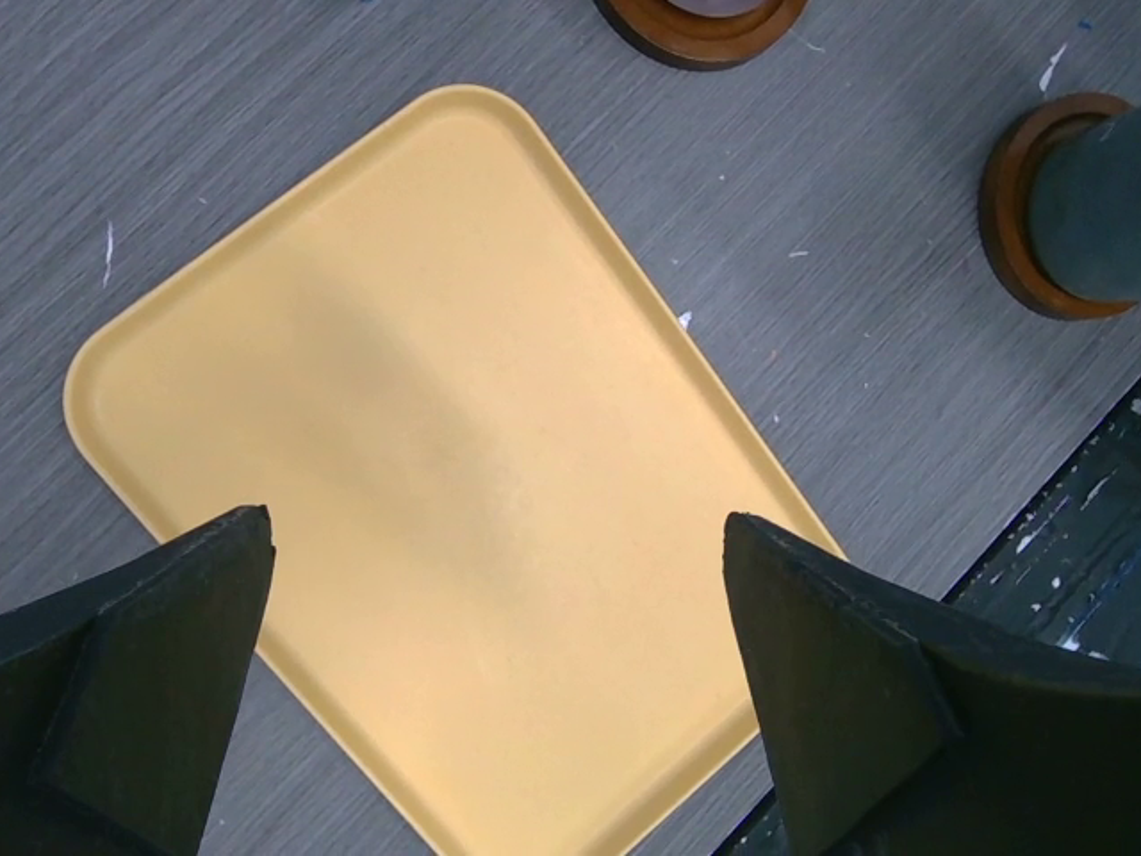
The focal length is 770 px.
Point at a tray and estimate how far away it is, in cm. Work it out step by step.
Pixel: (410, 370)
Endpoints: (257, 217), (681, 799)
Span in the image = √((681 − 257)² + (799 − 217)²) = 720 px
Real span ≈ 31.2 cm
Depth = focal length × real span ÷ span in the image = 770 × 31.2 ÷ 720 = 33.4 cm
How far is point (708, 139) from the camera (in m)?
0.346
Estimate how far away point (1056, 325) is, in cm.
38.5
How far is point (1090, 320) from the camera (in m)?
0.389
